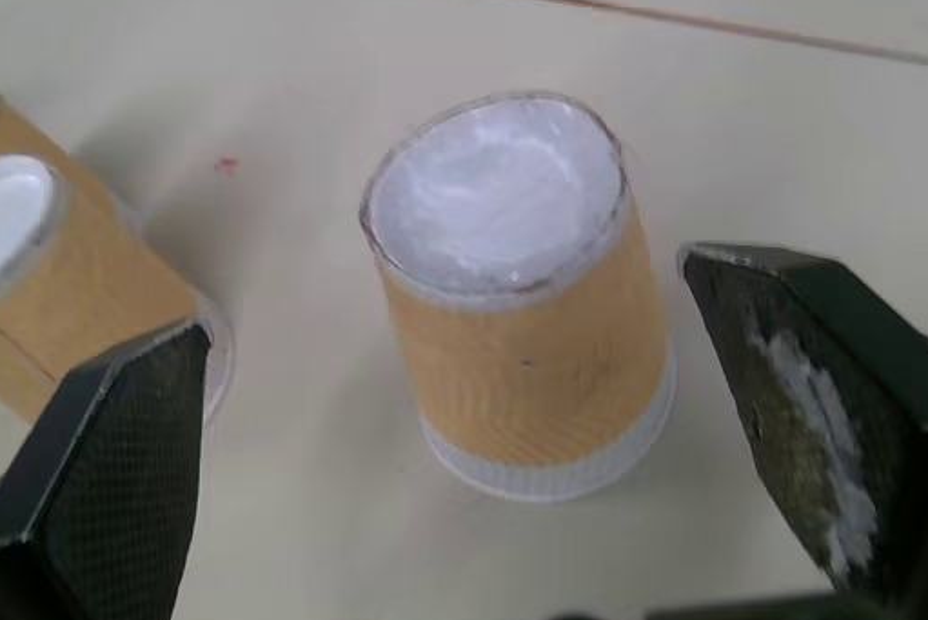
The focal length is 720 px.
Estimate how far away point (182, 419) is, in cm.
8.9
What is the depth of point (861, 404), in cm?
6.3
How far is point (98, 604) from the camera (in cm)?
6.5
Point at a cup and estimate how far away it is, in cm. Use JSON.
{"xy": [522, 308], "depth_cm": 13.6}
